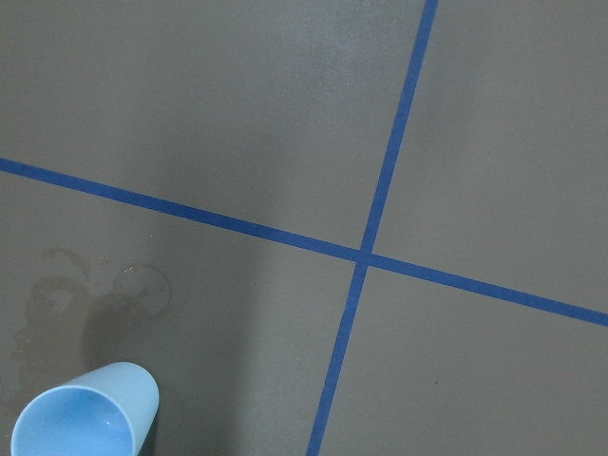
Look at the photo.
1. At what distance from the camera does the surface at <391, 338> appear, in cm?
35.5
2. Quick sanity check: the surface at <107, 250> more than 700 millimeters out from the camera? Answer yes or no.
No
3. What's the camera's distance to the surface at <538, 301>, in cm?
35.6
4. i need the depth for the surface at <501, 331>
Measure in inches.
14.0
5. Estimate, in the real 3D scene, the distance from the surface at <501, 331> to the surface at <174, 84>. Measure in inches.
13.0
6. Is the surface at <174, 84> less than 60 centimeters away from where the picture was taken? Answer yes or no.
Yes
